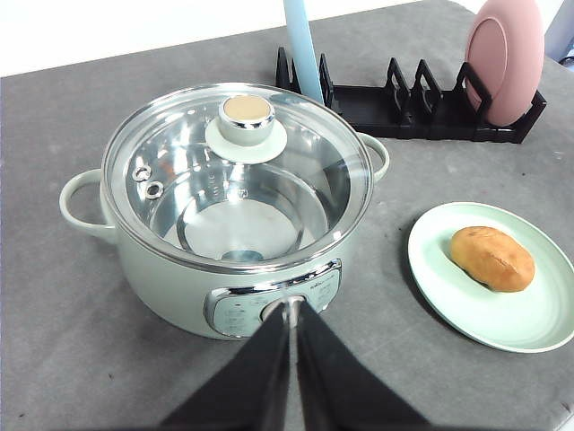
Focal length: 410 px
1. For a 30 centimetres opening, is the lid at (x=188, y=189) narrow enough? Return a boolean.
True
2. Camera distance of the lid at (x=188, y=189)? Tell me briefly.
From the viewpoint of this photo, the lid at (x=188, y=189) is 0.445 metres away.
